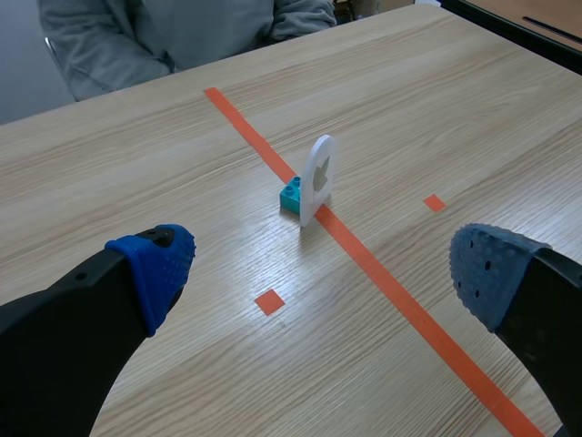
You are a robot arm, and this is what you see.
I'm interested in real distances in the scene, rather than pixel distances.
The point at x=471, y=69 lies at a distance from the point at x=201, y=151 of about 45 centimeters.
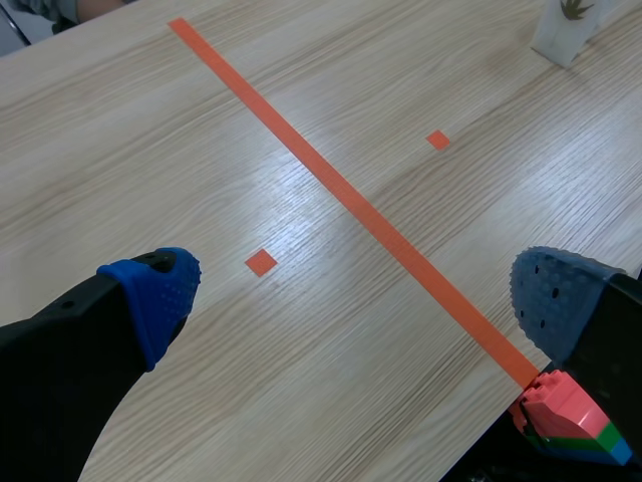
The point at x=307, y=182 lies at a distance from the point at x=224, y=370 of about 18 centimeters.
